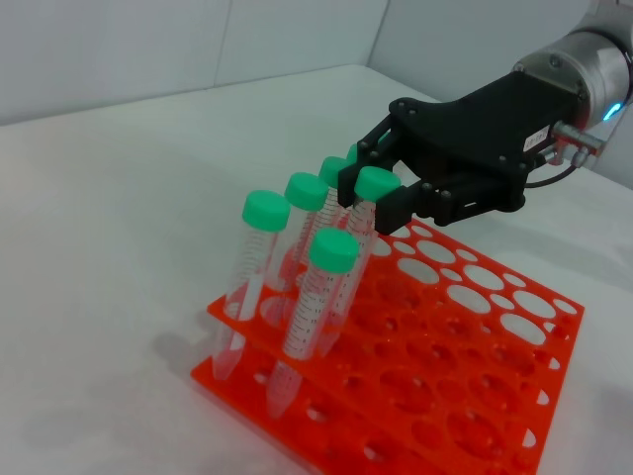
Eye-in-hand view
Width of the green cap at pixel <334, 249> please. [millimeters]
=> Approximately 20 millimeters.
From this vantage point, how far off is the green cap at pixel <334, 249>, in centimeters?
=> Roughly 25.6 centimeters from the viewpoint.
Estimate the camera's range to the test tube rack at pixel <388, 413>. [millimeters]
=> 277 millimeters, roughly.
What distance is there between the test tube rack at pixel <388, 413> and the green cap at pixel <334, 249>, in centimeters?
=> Around 8.2 centimeters.
